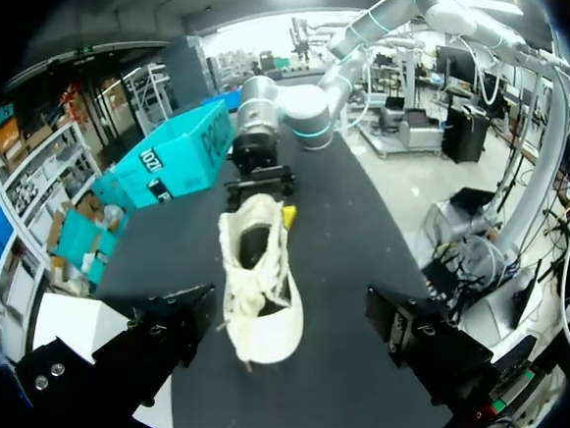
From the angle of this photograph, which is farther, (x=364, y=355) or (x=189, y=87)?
(x=189, y=87)

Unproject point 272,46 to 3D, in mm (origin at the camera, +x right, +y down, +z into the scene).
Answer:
(-256, -3072, 2892)

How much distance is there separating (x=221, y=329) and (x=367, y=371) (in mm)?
198

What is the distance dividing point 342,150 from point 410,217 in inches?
38.00

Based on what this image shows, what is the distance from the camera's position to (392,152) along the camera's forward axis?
172.0 cm

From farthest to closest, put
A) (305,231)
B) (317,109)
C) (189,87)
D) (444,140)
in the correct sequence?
(444,140)
(189,87)
(317,109)
(305,231)

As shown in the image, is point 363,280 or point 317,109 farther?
point 317,109

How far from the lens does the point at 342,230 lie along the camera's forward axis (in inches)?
13.29

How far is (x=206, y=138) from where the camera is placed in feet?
1.62

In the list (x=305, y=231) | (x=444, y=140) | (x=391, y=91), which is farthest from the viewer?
(x=391, y=91)

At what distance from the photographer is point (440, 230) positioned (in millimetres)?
815

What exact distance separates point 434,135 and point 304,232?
208.1 cm

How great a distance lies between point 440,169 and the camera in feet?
5.00

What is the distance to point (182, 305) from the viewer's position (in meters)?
0.07

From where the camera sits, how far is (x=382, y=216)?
1.128 feet

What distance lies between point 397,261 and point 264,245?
0.20 metres

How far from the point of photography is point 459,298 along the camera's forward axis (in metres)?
0.66

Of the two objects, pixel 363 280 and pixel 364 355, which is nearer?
pixel 364 355

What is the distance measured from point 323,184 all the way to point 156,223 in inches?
16.09

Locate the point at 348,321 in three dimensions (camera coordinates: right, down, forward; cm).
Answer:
(8.0, 13.7, 23.0)

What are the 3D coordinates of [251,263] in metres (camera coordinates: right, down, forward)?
(-0.039, 0.057, 0.235)

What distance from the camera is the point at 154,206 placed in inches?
19.63

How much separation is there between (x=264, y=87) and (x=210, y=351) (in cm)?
50.7
